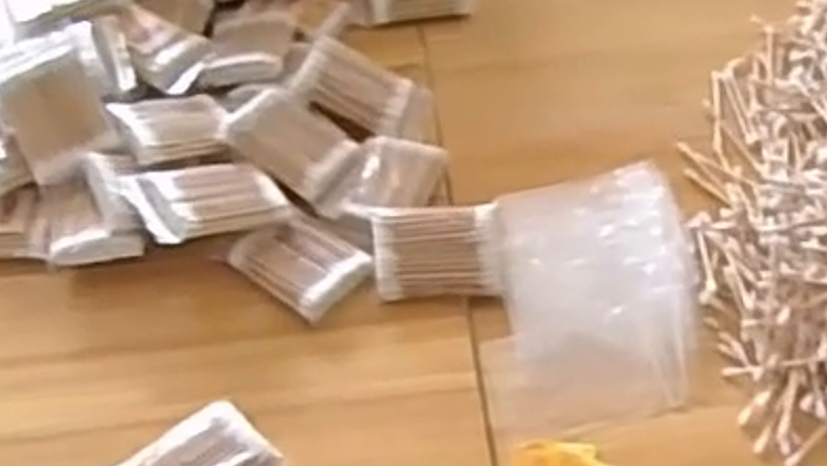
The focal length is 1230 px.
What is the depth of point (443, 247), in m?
0.73
